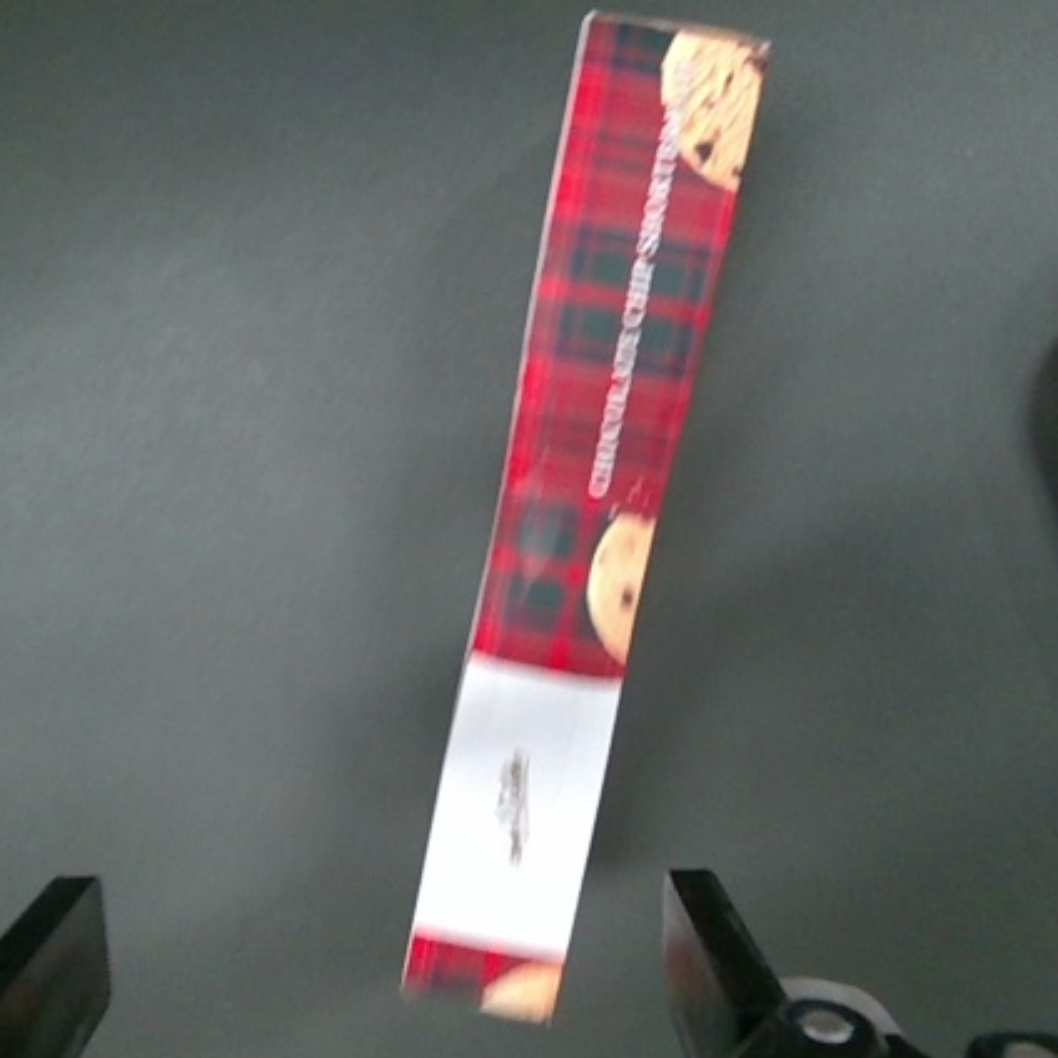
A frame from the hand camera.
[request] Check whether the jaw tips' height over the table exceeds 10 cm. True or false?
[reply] true
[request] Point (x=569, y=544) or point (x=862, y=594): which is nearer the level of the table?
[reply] point (x=862, y=594)
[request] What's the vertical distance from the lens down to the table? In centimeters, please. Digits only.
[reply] 30.8
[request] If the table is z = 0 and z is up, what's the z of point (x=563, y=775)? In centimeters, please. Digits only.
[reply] 8.9
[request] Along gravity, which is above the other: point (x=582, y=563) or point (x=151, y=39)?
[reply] point (x=582, y=563)
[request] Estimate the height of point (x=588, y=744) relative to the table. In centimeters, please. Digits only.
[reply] 8.9
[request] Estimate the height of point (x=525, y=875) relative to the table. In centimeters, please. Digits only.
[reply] 8.9
